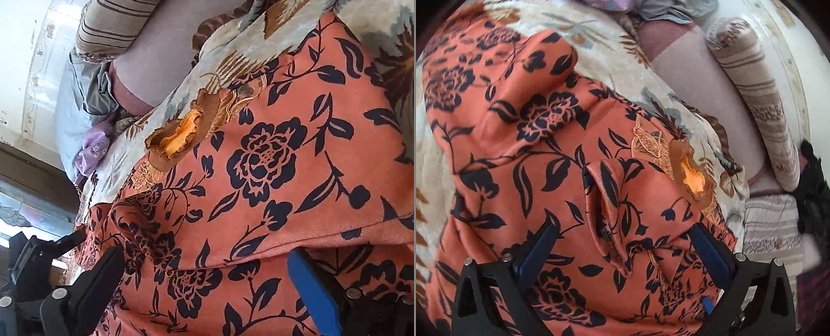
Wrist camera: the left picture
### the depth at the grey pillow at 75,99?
657mm.

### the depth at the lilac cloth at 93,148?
633mm.

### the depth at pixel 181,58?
477mm.

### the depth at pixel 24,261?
176mm.

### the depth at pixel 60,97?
787mm.

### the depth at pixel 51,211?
1039mm.

